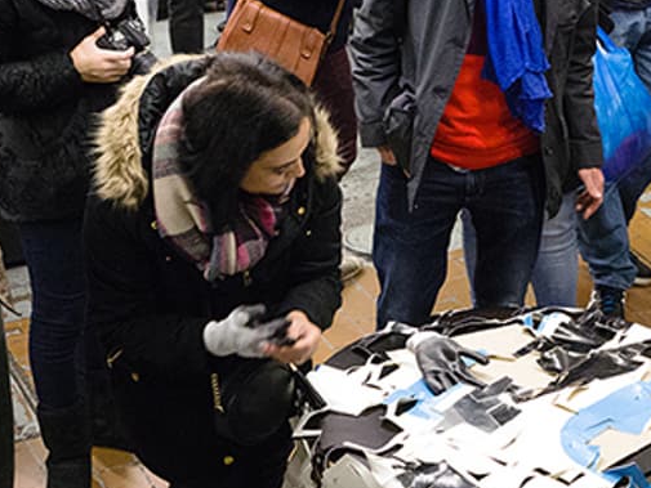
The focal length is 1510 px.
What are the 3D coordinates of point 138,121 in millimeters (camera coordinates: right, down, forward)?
(-323, -214, 2655)

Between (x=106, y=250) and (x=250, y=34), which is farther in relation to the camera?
(x=250, y=34)

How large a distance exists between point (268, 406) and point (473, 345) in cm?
50

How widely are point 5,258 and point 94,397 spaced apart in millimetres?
1296

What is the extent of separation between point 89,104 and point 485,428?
4.27 ft

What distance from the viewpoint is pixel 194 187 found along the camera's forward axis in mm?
2559

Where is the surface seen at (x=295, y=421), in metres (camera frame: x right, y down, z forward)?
(-0.05, 0.33, 2.82)

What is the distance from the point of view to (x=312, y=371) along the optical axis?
2.94 metres

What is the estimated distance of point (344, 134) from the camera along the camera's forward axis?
5.19 metres

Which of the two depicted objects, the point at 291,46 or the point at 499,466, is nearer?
the point at 499,466

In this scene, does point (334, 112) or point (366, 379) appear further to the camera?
point (334, 112)

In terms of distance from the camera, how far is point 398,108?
136 inches

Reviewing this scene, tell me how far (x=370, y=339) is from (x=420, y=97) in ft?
2.17

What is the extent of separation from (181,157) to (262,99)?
0.56ft

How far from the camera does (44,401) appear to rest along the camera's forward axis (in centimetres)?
384

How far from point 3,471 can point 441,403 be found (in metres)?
0.97

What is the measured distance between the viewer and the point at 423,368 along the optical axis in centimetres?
288

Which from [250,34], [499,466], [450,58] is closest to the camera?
[499,466]

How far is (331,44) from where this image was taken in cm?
491

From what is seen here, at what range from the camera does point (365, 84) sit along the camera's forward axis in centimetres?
351

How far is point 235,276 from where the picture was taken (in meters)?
2.76

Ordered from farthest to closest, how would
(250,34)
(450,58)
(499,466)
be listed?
(250,34)
(450,58)
(499,466)

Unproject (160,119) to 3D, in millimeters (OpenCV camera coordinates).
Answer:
(-282, -216, 2627)
